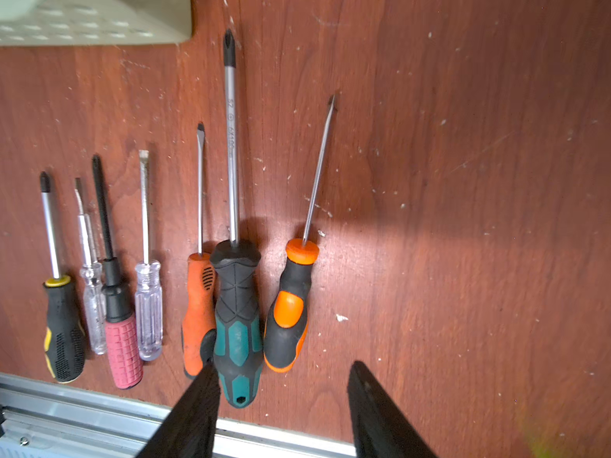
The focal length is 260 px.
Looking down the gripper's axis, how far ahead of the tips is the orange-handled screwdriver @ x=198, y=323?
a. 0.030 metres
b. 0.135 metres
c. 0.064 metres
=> c. 0.064 metres
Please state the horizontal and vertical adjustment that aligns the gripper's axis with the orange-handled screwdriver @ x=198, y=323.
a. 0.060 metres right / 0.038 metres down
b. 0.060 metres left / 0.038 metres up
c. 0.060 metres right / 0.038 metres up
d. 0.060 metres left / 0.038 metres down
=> d. 0.060 metres left / 0.038 metres down
